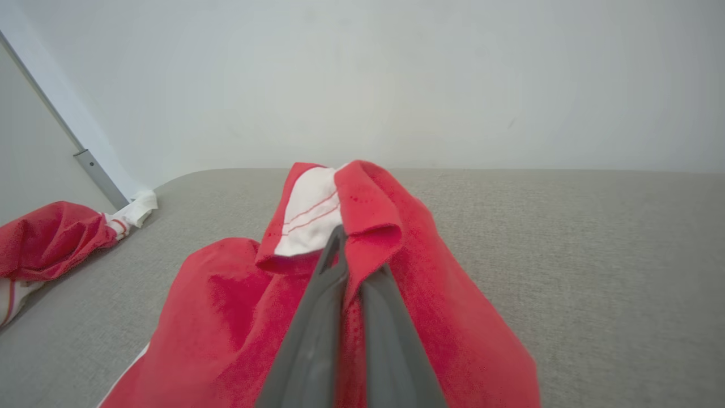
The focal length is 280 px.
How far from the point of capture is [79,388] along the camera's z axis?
7.10 inches

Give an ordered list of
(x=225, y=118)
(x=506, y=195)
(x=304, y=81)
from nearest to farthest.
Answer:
1. (x=506, y=195)
2. (x=304, y=81)
3. (x=225, y=118)

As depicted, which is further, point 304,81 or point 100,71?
point 100,71

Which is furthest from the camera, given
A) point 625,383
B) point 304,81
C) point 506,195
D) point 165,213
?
point 304,81

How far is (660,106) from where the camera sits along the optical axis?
32.9cm

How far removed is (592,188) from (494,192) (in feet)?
0.303

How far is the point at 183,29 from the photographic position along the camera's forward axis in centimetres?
53.3

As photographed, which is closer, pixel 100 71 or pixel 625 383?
pixel 625 383

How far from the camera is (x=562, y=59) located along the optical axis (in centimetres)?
34.7

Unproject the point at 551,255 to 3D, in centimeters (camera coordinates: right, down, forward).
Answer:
(13.8, 3.8, 19.9)

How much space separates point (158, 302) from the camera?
226 mm

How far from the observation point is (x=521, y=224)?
0.233 m

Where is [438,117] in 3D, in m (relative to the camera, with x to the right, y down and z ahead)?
(0.125, -0.139, 0.447)

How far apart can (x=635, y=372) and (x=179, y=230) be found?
39.4 cm

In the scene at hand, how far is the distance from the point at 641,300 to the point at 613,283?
16mm

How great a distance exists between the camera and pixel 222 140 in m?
0.663

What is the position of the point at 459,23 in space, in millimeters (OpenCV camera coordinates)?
(133, -243, 369)

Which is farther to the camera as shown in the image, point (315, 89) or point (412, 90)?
point (315, 89)

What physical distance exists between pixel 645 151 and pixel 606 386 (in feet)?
1.281

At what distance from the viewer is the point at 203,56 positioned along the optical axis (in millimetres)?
551

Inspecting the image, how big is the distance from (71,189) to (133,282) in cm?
81.4

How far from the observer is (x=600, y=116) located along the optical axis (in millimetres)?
362

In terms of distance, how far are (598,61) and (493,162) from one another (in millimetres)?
183
